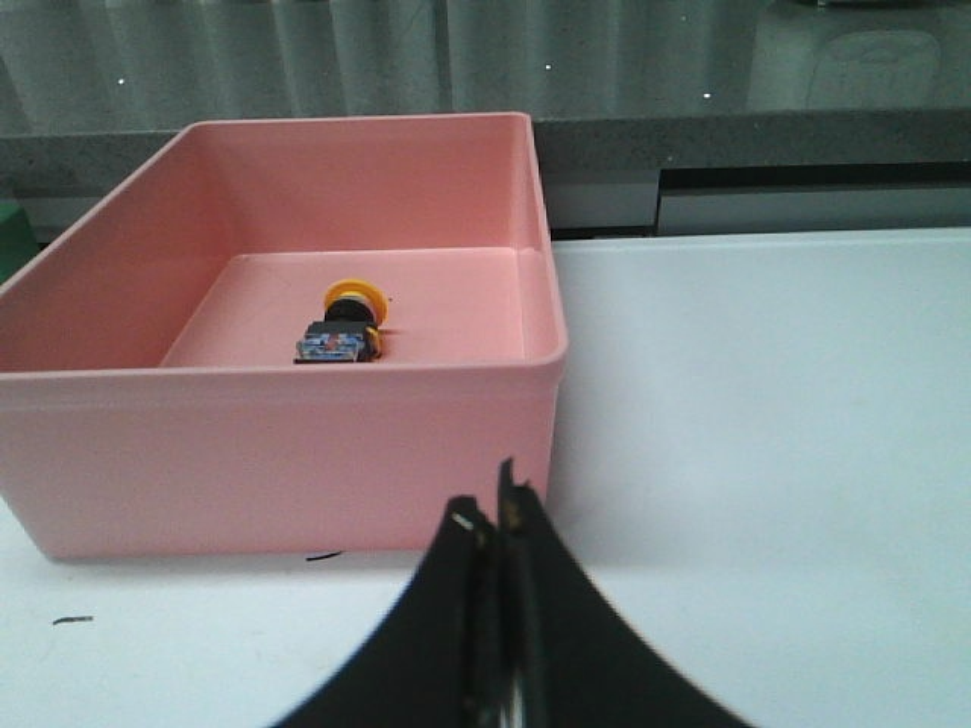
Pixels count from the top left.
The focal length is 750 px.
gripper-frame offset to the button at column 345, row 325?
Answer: left 8.2 cm, then down 6.6 cm, then forward 30.2 cm
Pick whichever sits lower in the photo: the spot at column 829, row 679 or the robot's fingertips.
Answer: the spot at column 829, row 679
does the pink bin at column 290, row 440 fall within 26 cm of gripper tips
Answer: yep
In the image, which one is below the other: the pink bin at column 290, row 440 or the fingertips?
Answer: the fingertips
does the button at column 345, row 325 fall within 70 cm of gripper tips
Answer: yep
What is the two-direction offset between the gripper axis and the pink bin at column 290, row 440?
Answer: left 7.7 cm, then down 6.2 cm
